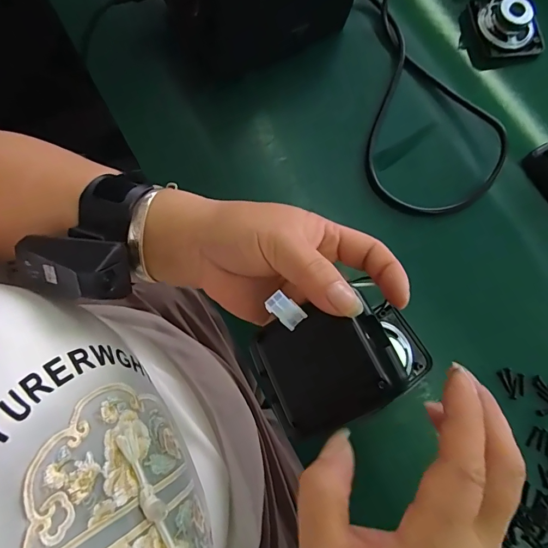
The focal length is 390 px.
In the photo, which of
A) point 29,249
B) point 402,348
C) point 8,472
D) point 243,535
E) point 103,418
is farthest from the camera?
point 243,535

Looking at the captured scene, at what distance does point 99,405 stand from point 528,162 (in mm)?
397

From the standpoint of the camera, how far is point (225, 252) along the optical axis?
0.722 ft

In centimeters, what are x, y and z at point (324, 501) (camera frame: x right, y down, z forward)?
(2.3, 10.1, 17.3)

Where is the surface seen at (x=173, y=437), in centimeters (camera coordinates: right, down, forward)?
(-6.4, 10.5, 25.1)

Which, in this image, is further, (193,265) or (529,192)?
(529,192)

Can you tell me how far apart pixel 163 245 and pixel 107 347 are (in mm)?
69

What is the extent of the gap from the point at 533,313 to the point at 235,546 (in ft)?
1.019

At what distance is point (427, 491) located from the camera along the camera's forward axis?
155 mm

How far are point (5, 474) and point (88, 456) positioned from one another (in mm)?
36

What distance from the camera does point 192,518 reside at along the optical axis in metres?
0.226

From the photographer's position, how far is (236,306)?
0.814 ft

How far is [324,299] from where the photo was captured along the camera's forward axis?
19.6 cm

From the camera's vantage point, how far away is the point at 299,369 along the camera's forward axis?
0.713ft

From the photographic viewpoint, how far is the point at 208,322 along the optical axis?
0.498 metres

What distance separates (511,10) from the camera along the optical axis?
37.6 cm

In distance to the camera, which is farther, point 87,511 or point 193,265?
point 193,265

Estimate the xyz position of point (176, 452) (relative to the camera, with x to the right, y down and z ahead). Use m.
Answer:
(-0.061, 0.112, 0.244)

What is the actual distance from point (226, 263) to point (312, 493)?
124 mm

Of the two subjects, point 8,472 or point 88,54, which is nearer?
point 8,472

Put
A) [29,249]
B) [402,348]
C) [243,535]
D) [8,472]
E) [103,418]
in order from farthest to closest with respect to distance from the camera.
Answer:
[243,535] → [402,348] → [29,249] → [103,418] → [8,472]

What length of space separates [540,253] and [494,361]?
104mm

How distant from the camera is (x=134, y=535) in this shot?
195 mm
